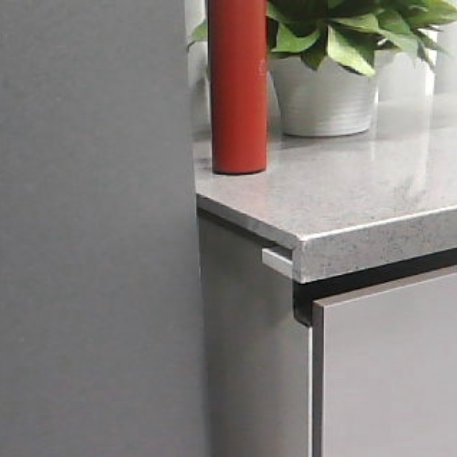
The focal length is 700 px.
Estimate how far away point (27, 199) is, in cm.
54.8
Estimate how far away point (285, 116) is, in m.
1.116
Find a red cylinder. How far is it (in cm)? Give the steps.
Pixel: (238, 79)
Endpoints: (211, 87), (267, 87)
Size in pixels = 267 - 211 = 56 px
Real size ≈ 6.8 cm
Distance = focal length * real size / size in pixels = 700 * 6.8 / 56 = 85.0 cm
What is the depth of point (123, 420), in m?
0.653
